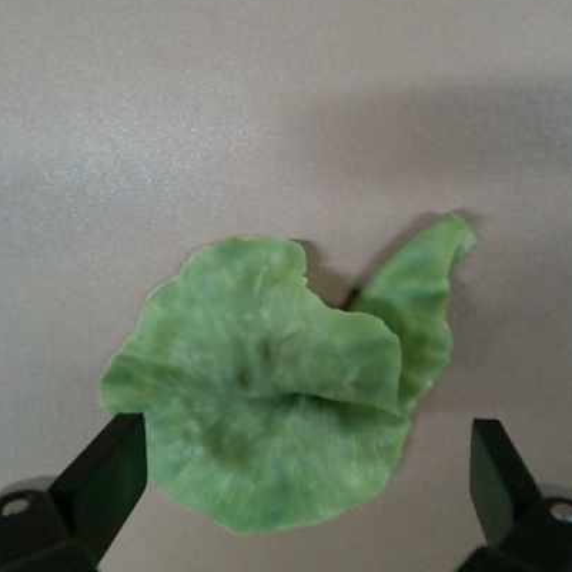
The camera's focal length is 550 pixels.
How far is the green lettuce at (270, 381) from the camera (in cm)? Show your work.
True size ≈ 12.4 cm
Edge pixels: (100, 400), (445, 363)
Size in pixels = √((445 - 100)² + (400 - 363)²) = 347 px
Depth = focal length · true size / size in pixels = 550 · 12.4 / 347 = 19.7 cm
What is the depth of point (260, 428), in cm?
20.2
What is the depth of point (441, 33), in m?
0.182
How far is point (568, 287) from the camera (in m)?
0.195
